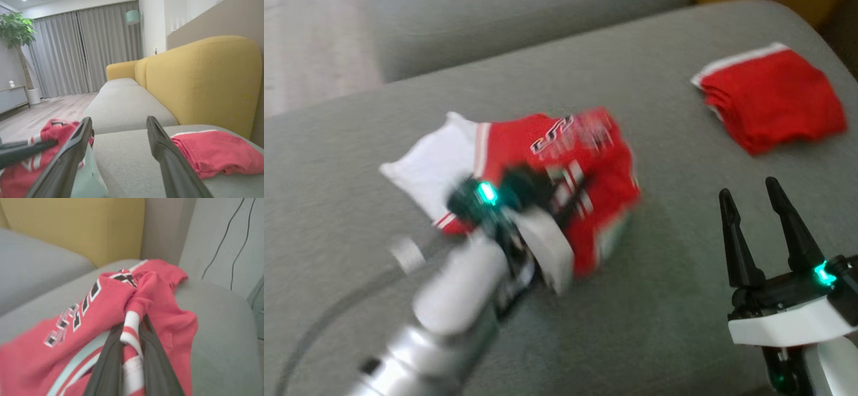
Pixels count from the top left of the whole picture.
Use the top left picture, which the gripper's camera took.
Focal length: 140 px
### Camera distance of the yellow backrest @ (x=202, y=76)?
58 cm

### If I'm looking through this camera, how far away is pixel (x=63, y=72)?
363 cm

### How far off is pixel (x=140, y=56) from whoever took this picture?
375 cm

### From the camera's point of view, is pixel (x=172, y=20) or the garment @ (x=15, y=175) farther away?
pixel (x=172, y=20)

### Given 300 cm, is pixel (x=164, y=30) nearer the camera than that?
yep

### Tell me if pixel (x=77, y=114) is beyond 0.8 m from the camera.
yep

